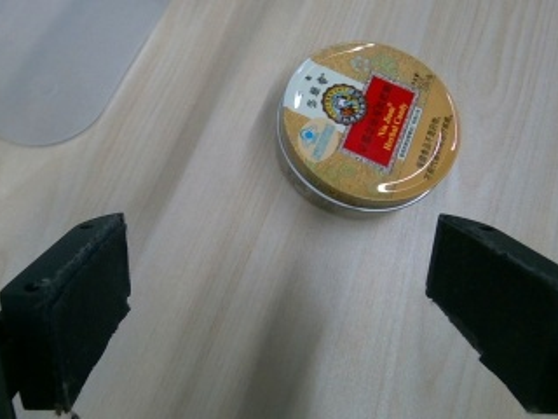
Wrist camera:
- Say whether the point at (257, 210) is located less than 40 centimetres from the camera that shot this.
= Yes
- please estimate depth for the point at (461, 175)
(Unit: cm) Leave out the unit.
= 17.5
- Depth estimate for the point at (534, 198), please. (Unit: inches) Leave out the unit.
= 7.0
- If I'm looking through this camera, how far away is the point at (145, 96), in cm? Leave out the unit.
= 16.5
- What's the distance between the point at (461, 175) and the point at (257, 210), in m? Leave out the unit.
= 0.093
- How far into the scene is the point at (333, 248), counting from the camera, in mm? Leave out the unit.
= 156
